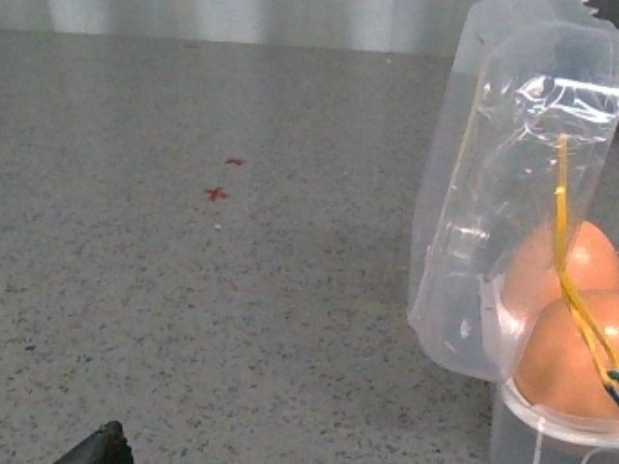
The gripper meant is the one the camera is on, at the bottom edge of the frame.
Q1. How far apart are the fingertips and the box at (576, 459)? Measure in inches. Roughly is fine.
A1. 5

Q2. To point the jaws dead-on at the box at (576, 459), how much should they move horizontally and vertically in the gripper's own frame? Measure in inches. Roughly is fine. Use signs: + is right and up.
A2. 2, -3

